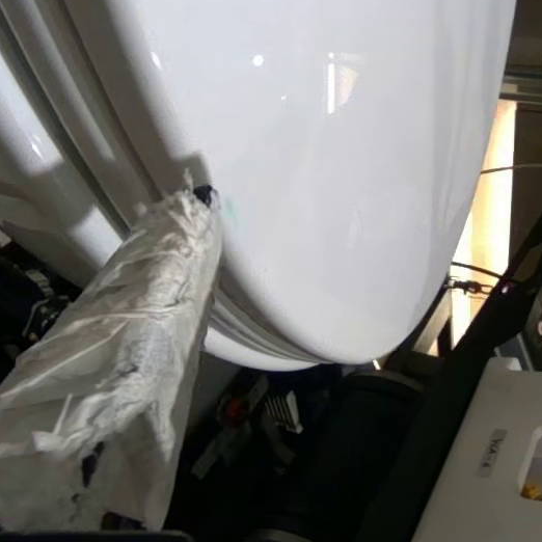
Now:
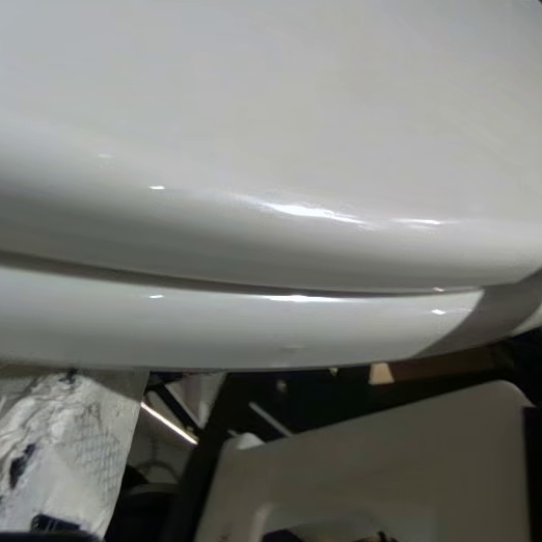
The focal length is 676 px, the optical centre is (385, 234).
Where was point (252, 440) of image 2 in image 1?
[516, 365]
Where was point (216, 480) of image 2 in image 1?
[480, 389]
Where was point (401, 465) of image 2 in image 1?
out of view
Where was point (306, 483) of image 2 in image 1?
out of view
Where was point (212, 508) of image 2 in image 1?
[478, 410]
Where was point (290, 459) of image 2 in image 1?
out of view
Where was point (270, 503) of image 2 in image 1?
out of view
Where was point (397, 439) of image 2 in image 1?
out of view
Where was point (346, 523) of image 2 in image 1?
out of view
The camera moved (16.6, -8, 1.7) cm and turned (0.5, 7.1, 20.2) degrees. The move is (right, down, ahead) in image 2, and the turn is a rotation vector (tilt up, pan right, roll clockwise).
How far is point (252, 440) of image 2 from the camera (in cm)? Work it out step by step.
In image 1: (516, 365)
Lens distortion: small
Without the rotation = (516, 365) rotated by (-0.5, -7.1, -20.2) degrees = (470, 330)
Shift in x = 470 - 252 = 218 px
Pixels from centre = 470 - 385 = 85 px
Depth = (focal length × move right - pixels from centre × move ahead) / shift = (676 × 16.6 - 85 × 1.7) / 218 = (11221.6 - 144.5) / 218 = 11077.1 / 218 = 50.8 cm
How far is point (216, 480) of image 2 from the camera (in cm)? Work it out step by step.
In image 1: (480, 389)
Lens distortion: small
Without the rotation = (480, 389) rotated by (-0.5, -7.1, -20.2) degrees = (445, 366)
Shift in x = 445 - 216 = 229 px
Pixels from centre = 445 - 385 = 60 px
Depth = (focal length × move right - pixels from centre × move ahead) / shift = (676 × 16.6 - 60 × 1.7) / 229 = (11221.6 - 102) / 229 = 11119.6 / 229 = 48.6 cm
